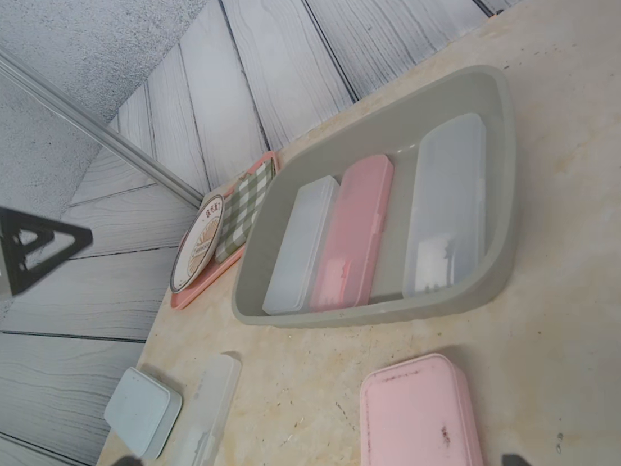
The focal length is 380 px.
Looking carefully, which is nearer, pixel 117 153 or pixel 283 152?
pixel 283 152

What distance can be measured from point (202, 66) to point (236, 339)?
0.46 meters

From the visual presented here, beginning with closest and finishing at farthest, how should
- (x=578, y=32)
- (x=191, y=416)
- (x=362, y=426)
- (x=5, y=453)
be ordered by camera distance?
(x=362, y=426)
(x=578, y=32)
(x=191, y=416)
(x=5, y=453)

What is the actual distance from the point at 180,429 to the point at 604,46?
634 millimetres

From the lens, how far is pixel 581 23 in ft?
1.25

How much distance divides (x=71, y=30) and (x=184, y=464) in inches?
27.87

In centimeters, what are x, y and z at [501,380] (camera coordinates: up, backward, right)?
(-10.3, -27.4, 14.2)

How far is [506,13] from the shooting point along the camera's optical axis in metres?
0.47

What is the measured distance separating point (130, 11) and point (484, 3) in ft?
1.85

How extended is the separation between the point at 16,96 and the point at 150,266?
0.40 m

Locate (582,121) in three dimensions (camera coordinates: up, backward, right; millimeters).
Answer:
(91, -329, 240)

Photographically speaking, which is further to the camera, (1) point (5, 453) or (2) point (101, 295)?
(2) point (101, 295)

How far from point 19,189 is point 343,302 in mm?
717

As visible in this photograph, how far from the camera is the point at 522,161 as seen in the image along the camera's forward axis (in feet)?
1.15

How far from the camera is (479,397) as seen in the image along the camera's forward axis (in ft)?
0.91

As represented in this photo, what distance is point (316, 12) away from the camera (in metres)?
0.58

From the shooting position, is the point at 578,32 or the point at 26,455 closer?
the point at 578,32

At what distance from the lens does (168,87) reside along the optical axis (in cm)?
76.2

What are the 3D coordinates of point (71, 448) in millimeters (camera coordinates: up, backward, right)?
(-368, -691, -437)

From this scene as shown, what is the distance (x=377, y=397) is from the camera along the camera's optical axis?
0.999 ft

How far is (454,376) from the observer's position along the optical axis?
10.78 inches

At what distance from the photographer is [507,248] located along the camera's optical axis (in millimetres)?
275

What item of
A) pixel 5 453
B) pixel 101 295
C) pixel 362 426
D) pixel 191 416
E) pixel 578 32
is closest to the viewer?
pixel 362 426
